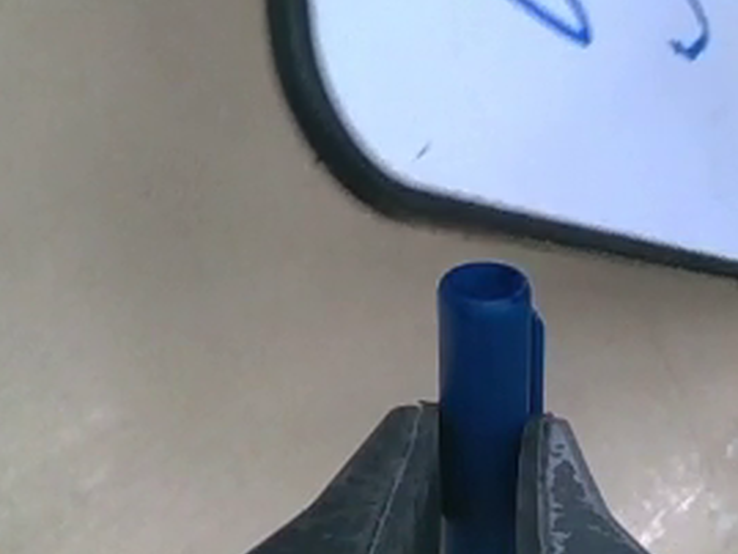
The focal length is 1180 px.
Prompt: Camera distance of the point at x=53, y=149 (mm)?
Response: about 350 millimeters

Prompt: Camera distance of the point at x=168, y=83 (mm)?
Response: about 364 millimeters

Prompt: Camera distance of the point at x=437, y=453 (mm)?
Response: about 143 millimeters

